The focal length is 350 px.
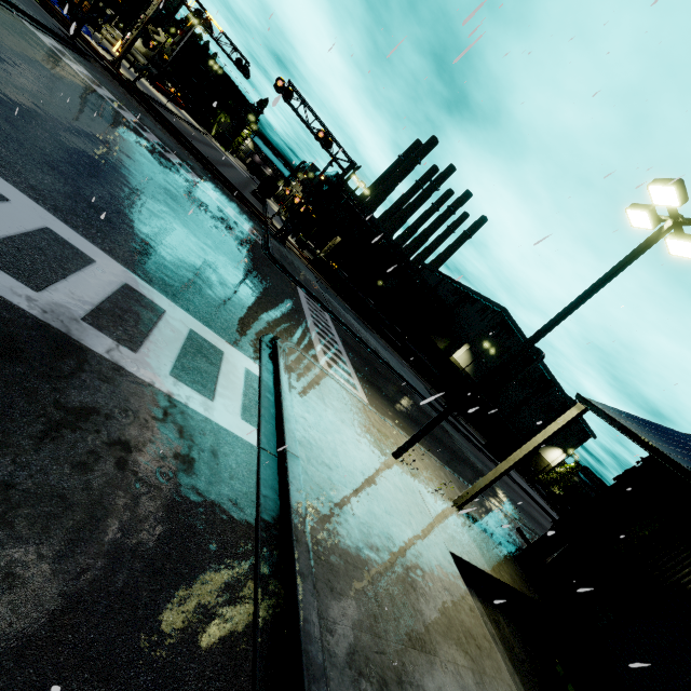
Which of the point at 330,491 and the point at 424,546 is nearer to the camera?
the point at 330,491

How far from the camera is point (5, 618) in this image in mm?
2314

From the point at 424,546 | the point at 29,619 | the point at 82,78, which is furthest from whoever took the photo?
the point at 82,78

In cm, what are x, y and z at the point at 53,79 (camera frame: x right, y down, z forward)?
(-1086, -990, 1285)

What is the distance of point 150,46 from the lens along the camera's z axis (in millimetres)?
30281

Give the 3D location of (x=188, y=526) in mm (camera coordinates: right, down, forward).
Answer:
(-1746, 2010, 3840)

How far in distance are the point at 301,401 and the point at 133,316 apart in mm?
3871

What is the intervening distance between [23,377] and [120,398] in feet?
3.26

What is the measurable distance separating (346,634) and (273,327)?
8.81 metres

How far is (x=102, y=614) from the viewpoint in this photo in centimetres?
271

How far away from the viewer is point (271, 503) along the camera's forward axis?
505 centimetres

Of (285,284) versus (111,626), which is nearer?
(111,626)

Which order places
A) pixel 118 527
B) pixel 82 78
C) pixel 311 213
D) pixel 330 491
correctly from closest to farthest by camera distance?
pixel 118 527 → pixel 330 491 → pixel 82 78 → pixel 311 213

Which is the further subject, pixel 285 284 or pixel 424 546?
pixel 285 284

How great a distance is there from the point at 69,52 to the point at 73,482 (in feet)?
89.9

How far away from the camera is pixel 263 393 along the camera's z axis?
7391 millimetres

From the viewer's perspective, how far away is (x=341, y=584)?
4645 mm

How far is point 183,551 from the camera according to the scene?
359 cm

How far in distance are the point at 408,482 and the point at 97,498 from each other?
26.6 feet

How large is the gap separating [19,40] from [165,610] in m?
20.4

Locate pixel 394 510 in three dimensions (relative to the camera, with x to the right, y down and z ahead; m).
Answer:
(1.10, 3.67, 7.71)

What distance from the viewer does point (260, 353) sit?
890 cm

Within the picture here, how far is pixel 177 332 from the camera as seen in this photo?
21.8ft
